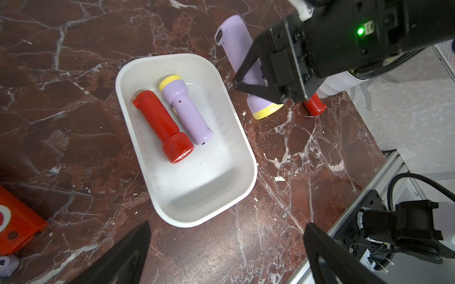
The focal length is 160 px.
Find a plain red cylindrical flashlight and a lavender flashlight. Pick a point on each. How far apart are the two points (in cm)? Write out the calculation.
Plain red cylindrical flashlight: pixel (177, 145), depth: about 25.0 cm
Lavender flashlight: pixel (174, 91), depth: about 27.3 cm
Gap in the image plane: about 8.7 cm
Depth gap = 27.3 - 25.0 = 2.3 cm
Total distance = sqrt(gap in the image plane^2 + depth gap^2) = sqrt(8.7^2 + 2.3^2) = 9.0 cm
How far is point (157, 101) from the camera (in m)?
0.27
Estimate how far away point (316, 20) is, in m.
0.13
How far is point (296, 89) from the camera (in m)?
0.14
